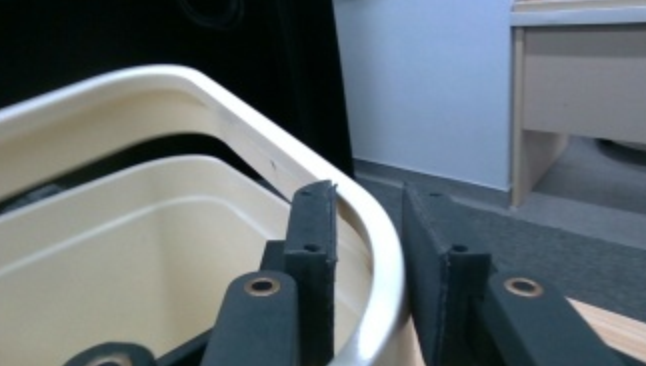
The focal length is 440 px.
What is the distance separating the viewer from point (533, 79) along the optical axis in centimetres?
138.7

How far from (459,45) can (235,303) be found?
1563mm

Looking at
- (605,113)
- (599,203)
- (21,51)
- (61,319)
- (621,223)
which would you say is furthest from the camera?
(599,203)

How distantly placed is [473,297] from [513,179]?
164.8cm

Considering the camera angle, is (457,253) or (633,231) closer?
(457,253)

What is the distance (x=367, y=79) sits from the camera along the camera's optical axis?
5.972 feet

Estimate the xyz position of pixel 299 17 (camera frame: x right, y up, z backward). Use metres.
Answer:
(-0.084, 0.587, -1.544)

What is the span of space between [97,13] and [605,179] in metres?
1.85

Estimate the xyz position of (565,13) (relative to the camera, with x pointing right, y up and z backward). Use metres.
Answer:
(0.684, 0.481, -1.215)

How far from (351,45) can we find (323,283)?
1.81 m

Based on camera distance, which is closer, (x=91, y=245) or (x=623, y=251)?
(x=91, y=245)

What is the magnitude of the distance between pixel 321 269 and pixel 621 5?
1402mm

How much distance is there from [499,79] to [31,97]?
140.2cm

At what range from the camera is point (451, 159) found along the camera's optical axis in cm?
172.0

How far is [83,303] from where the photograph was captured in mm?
225

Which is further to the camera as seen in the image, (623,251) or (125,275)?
(623,251)

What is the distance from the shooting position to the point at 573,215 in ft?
4.98

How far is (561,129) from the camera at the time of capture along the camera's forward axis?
1404 mm

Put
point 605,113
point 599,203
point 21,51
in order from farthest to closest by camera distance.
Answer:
1. point 599,203
2. point 605,113
3. point 21,51

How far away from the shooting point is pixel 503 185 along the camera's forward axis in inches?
63.70

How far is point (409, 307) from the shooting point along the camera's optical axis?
0.09 m

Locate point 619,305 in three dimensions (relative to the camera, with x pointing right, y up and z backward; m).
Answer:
(0.808, -0.334, -1.157)

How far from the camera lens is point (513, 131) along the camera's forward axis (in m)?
1.50
